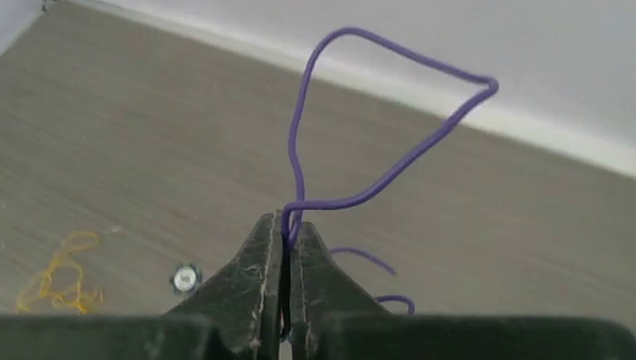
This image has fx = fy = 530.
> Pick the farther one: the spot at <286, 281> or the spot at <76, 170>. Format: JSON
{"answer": "spot at <76, 170>"}
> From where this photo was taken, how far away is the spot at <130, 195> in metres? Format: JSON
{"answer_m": 0.713}
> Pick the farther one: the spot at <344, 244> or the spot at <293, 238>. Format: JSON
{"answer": "spot at <344, 244>"}
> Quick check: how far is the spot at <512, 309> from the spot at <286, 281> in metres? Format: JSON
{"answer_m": 0.525}
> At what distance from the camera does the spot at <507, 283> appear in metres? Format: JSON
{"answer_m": 0.588}
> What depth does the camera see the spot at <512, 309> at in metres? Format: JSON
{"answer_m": 0.570}
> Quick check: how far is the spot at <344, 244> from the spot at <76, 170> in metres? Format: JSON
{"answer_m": 0.405}
